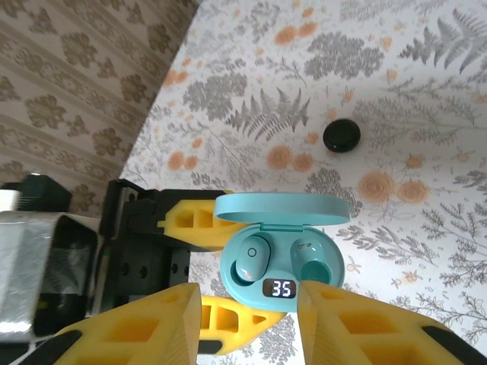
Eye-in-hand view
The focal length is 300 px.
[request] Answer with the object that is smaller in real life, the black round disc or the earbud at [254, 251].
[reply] the earbud
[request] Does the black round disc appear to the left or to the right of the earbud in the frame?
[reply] right
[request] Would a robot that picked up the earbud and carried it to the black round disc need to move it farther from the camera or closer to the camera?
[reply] farther
